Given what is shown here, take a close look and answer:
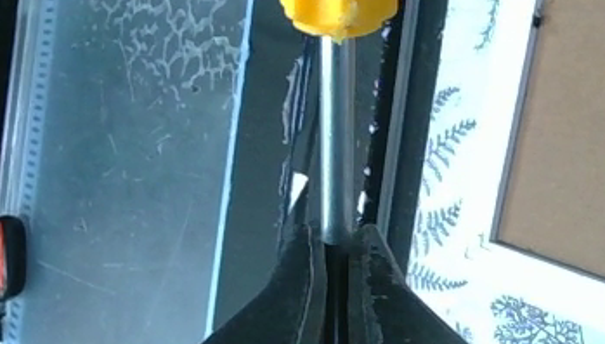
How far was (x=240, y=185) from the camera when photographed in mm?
475

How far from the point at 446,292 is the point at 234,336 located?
0.881ft

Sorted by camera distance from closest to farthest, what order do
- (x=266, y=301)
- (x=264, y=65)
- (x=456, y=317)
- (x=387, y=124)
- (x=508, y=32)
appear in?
(x=266, y=301), (x=508, y=32), (x=456, y=317), (x=387, y=124), (x=264, y=65)

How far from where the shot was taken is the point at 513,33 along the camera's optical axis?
0.995 feet

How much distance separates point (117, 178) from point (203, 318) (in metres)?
0.17

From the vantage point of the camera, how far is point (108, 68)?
63.6 centimetres

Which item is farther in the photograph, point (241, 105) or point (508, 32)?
point (241, 105)

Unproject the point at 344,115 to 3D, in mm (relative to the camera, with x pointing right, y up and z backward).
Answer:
(7, 9, -118)

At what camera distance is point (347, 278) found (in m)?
0.11

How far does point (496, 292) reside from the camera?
1.064ft

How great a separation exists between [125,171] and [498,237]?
0.37 m

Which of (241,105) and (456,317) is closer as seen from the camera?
(456,317)

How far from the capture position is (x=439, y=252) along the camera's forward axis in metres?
0.35

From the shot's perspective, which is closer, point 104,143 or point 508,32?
point 508,32

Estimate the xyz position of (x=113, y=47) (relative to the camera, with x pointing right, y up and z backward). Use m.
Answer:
(-0.158, 0.104, -0.634)

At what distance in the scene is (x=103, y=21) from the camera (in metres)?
0.65

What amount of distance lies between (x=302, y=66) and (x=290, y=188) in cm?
7.0

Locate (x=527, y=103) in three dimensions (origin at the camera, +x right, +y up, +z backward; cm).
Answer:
(8.9, 2.7, -29.2)

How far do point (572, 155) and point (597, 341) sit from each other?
74 mm

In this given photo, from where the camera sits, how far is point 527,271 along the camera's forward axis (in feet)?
0.93

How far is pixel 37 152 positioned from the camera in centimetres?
75.6

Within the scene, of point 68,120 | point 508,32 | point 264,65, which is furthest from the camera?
point 68,120

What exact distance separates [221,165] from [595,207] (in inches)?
10.91
